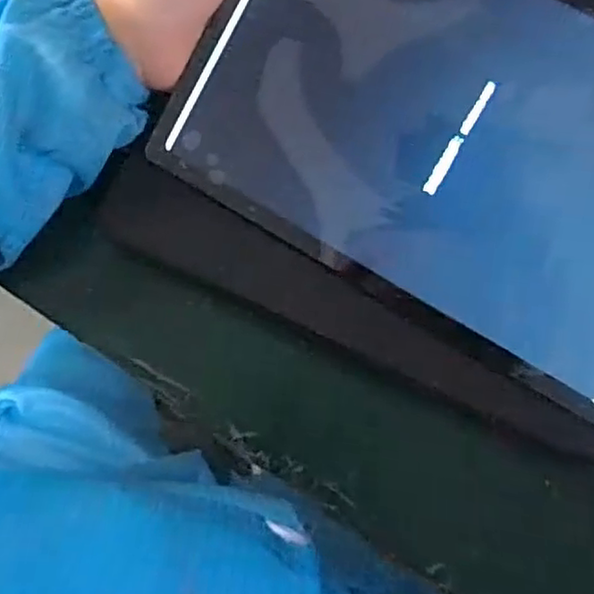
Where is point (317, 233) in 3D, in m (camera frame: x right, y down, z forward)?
(0.009, -0.030, 0.293)

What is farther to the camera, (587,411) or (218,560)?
(587,411)

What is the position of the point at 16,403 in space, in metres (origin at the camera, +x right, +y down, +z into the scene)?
(-0.221, 0.078, 0.538)

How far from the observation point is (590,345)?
286mm

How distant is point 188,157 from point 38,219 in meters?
0.073

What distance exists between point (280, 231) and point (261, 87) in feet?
0.213

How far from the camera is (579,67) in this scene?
26.3 centimetres

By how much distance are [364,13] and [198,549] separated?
218 millimetres

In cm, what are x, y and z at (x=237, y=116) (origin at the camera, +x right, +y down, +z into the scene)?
(-2.7, -8.3, 28.9)

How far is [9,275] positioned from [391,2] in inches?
8.70

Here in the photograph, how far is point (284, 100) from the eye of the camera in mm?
284

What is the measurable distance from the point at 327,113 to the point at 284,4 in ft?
0.169

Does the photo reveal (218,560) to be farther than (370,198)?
No

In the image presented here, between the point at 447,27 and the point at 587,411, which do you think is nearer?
the point at 447,27

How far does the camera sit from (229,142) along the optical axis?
0.293 meters

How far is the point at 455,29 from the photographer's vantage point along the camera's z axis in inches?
10.34

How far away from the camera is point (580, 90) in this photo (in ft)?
0.875

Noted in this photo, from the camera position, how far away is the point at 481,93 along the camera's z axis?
0.885ft

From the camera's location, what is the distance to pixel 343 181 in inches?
11.32

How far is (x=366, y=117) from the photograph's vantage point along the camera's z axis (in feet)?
0.917

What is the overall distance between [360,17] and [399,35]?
0.018 m
